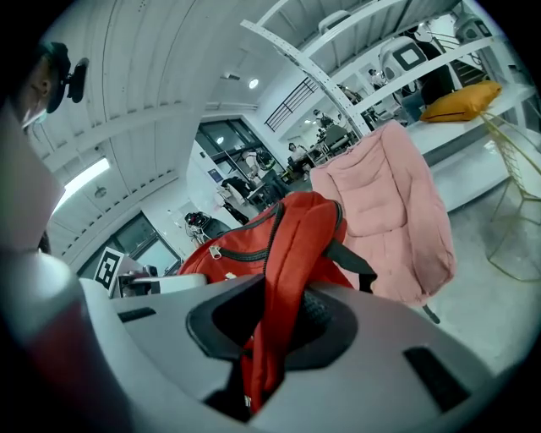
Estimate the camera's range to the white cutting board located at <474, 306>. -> White cutting board not found.
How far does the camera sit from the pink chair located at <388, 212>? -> 1.6 ft.
